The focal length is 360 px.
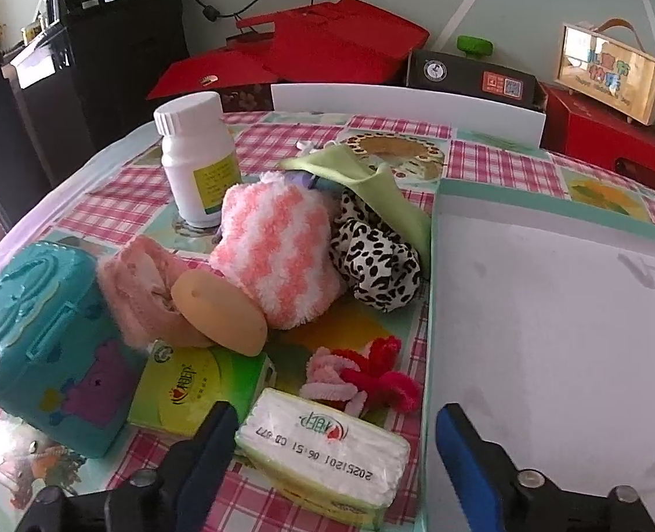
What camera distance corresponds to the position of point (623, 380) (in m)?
0.143

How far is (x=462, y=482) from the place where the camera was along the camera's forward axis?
79mm

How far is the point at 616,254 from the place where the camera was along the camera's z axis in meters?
0.222

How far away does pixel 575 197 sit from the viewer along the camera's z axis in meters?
0.289

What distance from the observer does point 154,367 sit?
155 millimetres

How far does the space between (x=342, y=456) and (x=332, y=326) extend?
0.110 metres

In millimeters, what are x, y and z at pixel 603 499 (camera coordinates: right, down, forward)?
(67, 53, 52)

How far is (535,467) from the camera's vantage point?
0.120m

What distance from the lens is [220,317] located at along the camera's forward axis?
0.469 feet

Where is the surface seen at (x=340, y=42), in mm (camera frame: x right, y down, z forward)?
(17, -326, 443)

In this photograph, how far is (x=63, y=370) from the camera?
0.112 m

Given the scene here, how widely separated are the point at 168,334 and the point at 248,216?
6.8 centimetres

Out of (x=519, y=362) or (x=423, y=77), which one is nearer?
(x=519, y=362)

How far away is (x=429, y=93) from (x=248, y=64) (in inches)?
13.13

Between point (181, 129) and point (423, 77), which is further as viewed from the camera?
point (423, 77)

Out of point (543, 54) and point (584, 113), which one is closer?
point (584, 113)

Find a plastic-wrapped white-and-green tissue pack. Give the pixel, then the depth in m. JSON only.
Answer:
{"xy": [324, 460], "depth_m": 0.083}

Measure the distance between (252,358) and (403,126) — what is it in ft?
1.140
